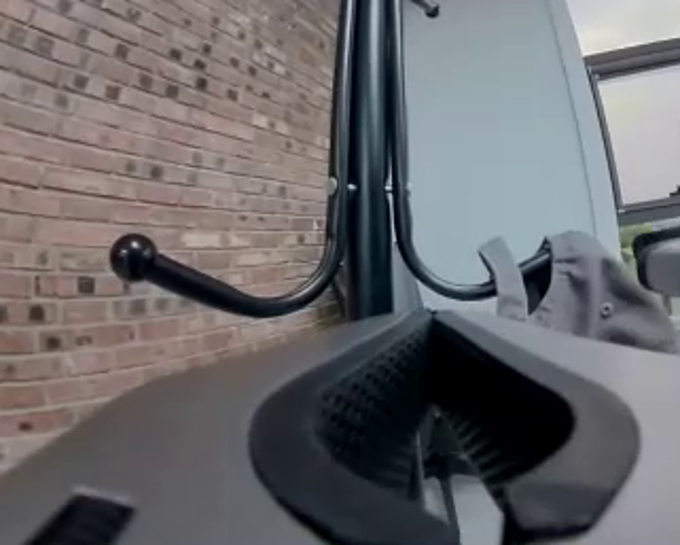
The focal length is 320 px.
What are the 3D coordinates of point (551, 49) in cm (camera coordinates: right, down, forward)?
(96.5, -99.8, 101.3)

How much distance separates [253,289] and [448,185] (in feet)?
3.283

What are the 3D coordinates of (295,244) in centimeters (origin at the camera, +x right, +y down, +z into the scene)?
(-16.7, -9.9, 124.1)

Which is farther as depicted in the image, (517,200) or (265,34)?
(517,200)

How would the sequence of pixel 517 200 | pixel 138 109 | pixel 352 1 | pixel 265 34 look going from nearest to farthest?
1. pixel 352 1
2. pixel 138 109
3. pixel 265 34
4. pixel 517 200

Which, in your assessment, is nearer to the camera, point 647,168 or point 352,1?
point 352,1

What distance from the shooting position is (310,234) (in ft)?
4.258

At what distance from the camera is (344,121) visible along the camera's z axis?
198 millimetres

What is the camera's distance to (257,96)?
40.99 inches

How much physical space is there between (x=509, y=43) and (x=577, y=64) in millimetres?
368

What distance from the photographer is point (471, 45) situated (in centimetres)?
125.5

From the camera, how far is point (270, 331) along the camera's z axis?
3.839ft

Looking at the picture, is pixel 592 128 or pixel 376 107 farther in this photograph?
pixel 592 128

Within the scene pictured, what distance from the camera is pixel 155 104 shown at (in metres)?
0.793

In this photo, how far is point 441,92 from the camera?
4.623ft

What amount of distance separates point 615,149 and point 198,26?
6.377ft

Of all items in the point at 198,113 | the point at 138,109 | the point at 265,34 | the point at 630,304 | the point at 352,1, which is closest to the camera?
the point at 630,304

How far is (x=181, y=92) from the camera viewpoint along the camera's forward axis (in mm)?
839

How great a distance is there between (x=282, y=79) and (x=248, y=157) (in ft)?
1.197

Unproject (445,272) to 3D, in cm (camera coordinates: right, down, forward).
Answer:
(51.1, 1.6, 155.2)

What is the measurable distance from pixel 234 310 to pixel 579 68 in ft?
5.323

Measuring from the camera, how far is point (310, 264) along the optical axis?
130.6 cm

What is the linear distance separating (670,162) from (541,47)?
0.932m
